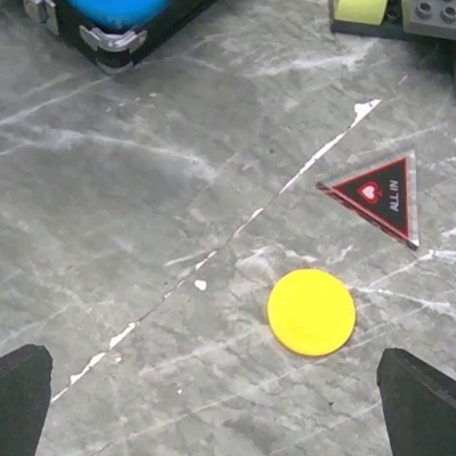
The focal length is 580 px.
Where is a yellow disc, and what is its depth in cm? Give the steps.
Position in the image: (311, 310)
Edge pixels: (279, 281), (342, 344)
Apparent size = sqrt((342 - 279)^2 + (344 - 281)^2) = 89 px
Real size: about 5.0 cm
Depth = focal length * real size / apparent size = 580 * 5.0 / 89 = 32.6 cm
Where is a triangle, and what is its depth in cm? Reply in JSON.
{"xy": [374, 192], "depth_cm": 35.6}
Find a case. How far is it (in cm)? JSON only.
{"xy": [116, 51], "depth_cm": 33.4}
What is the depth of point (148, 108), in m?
0.36
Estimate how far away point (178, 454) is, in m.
0.30
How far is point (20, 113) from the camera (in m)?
0.35
